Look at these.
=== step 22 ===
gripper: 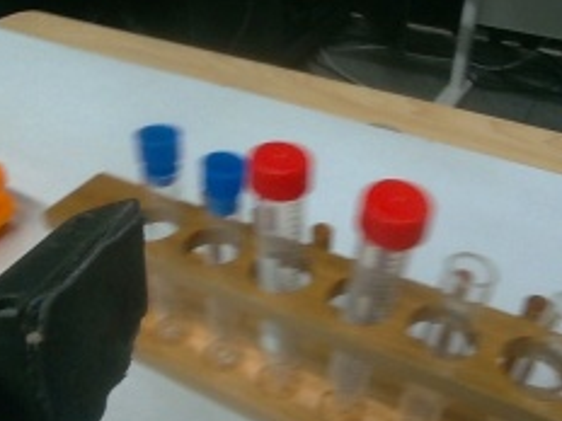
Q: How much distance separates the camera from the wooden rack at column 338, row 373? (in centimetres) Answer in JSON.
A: {"value_cm": 20.5}
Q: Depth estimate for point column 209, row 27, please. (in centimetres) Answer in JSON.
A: {"value_cm": 167.2}
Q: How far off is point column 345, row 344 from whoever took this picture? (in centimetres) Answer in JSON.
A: {"value_cm": 17.2}
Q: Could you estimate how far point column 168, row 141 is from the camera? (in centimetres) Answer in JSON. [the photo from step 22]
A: {"value_cm": 19.0}
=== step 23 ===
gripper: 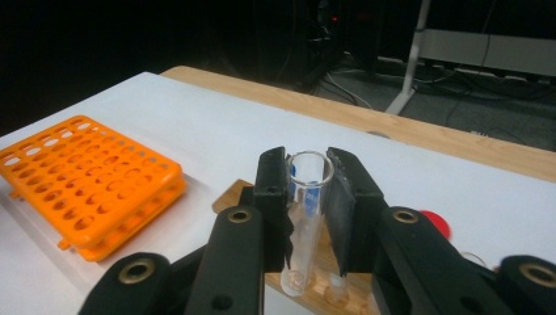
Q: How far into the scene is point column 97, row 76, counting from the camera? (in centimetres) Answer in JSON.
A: {"value_cm": 116.4}
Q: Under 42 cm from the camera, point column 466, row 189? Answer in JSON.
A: {"value": true}
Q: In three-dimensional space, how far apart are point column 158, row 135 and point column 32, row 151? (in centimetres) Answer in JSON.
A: {"value_cm": 16.0}
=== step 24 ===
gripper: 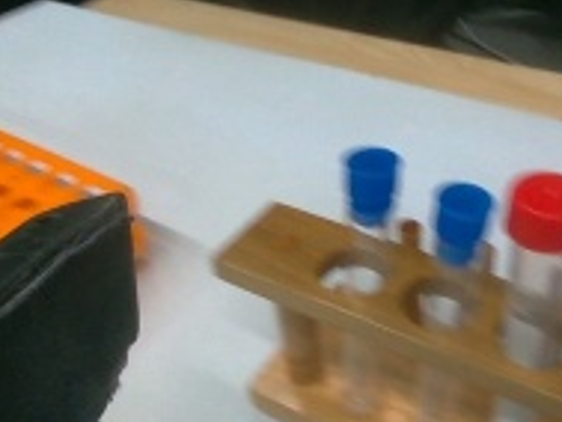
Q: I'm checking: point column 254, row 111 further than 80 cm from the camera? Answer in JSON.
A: {"value": false}
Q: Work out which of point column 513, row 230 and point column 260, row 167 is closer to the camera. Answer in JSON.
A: {"value": "point column 513, row 230"}
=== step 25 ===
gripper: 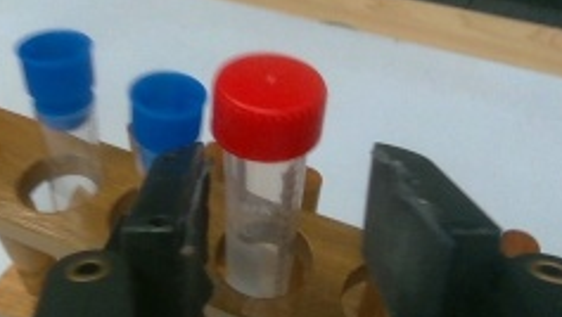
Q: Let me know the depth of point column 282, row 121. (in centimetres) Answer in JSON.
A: {"value_cm": 8.7}
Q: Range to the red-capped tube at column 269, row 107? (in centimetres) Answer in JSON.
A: {"value_cm": 8.7}
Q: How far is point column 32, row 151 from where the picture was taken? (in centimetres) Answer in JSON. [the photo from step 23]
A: {"value_cm": 37.9}
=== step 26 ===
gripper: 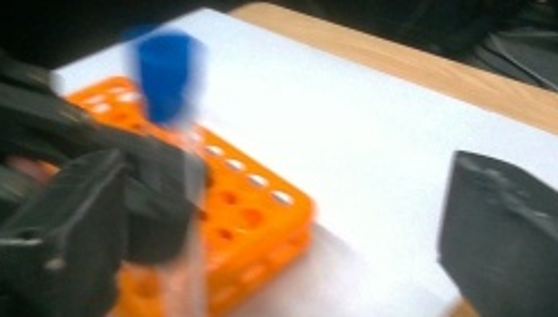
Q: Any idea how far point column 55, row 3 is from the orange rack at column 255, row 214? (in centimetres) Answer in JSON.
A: {"value_cm": 101.1}
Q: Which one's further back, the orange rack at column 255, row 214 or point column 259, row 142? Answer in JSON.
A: {"value": "point column 259, row 142"}
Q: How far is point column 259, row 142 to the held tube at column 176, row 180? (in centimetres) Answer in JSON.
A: {"value_cm": 28.3}
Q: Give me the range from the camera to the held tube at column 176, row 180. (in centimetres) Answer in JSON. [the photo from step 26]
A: {"value_cm": 13.9}
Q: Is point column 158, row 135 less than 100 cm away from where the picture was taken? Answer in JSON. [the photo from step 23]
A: {"value": true}
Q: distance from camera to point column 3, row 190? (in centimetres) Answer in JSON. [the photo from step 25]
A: {"value_cm": 13.1}
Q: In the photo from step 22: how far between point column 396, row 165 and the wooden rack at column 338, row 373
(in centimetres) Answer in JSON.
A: {"value_cm": 21.6}
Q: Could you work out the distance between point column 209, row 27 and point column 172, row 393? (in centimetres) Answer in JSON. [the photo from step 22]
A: {"value_cm": 157.9}
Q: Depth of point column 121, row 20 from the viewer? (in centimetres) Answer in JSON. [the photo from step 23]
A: {"value_cm": 120.2}
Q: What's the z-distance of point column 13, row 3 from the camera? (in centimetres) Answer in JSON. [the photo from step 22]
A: {"value_cm": 144.0}
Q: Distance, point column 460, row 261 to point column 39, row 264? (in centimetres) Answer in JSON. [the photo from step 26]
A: {"value_cm": 7.3}
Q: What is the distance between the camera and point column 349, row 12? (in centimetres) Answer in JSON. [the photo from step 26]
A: {"value_cm": 169.3}
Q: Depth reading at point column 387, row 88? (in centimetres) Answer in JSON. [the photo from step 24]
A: {"value_cm": 46.3}
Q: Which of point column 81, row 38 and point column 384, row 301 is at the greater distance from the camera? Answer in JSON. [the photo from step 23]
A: {"value": "point column 81, row 38"}
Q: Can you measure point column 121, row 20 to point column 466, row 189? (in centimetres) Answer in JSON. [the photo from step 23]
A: {"value_cm": 138.7}
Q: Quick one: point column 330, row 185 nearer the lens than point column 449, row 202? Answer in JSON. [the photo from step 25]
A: {"value": false}
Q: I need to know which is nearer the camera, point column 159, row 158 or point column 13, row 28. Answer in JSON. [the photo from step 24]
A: {"value": "point column 159, row 158"}
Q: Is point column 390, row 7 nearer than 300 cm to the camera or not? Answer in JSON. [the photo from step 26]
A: {"value": true}
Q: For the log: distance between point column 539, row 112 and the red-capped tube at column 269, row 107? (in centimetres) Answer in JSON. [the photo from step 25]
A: {"value_cm": 25.9}
